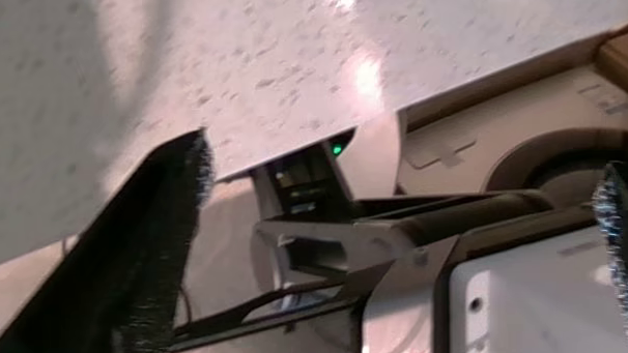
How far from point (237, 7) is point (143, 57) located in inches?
1.56

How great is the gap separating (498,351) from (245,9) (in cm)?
30.4

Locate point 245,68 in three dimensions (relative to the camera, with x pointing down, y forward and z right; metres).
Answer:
(-0.043, 0.274, -0.028)

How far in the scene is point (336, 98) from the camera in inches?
12.01

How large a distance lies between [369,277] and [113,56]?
0.832 ft

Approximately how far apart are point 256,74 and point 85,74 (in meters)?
0.067

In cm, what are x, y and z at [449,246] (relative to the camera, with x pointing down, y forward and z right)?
(4.9, 46.8, 9.4)

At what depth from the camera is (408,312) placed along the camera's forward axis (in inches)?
17.32

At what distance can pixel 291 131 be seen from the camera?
30.4 centimetres

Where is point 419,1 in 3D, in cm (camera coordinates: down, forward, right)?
(-7.6, 29.4, 4.6)

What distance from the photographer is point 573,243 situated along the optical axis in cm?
45.4

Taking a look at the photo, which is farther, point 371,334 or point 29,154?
point 371,334

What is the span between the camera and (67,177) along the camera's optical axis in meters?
0.266

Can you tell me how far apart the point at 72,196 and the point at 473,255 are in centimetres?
28.1

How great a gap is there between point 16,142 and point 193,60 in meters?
0.071

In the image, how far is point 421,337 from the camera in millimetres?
449

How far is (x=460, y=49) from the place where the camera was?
0.322m

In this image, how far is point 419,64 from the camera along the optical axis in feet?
1.034

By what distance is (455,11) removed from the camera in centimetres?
30.7
